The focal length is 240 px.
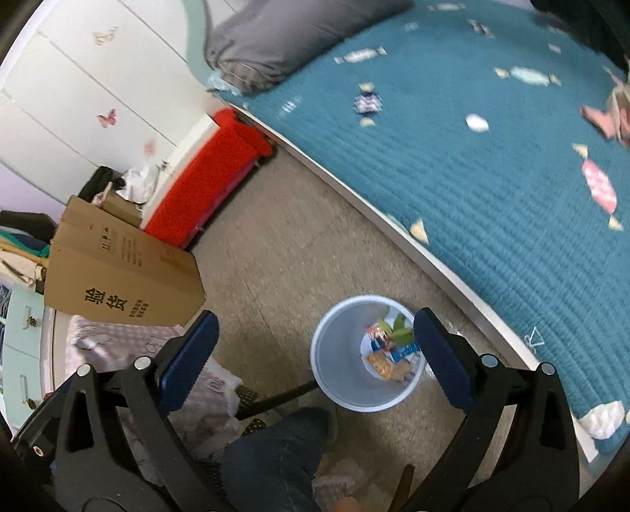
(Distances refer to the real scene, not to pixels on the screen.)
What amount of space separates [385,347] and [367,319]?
10.5cm

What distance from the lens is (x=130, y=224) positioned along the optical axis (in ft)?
3.322

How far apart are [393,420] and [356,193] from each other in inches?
25.42

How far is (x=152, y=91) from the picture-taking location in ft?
2.962

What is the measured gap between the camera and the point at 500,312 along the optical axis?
0.230 meters

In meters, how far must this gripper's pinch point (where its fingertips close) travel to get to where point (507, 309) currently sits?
0.255

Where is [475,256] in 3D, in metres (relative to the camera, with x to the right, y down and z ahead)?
(0.204, 0.017, 0.263)

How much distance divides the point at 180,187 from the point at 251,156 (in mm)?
403

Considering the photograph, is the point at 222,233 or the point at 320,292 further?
the point at 222,233

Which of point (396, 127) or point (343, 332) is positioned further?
point (343, 332)

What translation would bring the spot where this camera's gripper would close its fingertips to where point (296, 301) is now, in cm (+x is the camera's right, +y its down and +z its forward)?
(-7.6, 17.8, 74.5)

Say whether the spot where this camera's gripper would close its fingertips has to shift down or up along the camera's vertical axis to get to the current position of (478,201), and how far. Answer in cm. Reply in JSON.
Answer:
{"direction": "up", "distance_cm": 9.4}

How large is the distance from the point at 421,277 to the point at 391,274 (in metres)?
0.096

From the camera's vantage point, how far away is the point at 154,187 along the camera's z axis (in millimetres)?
1088

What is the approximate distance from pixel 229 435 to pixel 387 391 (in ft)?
1.255

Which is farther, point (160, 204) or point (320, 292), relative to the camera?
point (160, 204)

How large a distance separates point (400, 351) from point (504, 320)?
43.2 cm

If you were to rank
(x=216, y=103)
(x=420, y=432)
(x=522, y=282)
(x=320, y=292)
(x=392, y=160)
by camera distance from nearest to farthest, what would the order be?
(x=522, y=282)
(x=392, y=160)
(x=420, y=432)
(x=320, y=292)
(x=216, y=103)

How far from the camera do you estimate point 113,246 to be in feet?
2.521

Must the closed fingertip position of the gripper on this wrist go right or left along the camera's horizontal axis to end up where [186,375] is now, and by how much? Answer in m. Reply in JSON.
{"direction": "left", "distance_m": 0.051}

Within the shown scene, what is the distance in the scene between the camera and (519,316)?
20.8 centimetres

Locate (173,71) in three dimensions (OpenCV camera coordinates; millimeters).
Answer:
(-776, -928, 902)

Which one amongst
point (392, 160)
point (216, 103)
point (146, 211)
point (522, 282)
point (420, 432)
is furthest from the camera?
point (216, 103)

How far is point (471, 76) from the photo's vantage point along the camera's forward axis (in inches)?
14.10

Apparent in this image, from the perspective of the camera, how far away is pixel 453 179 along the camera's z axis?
311mm

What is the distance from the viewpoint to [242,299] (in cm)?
100.5

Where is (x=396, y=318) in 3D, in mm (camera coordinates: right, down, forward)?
(229, 218, 647)
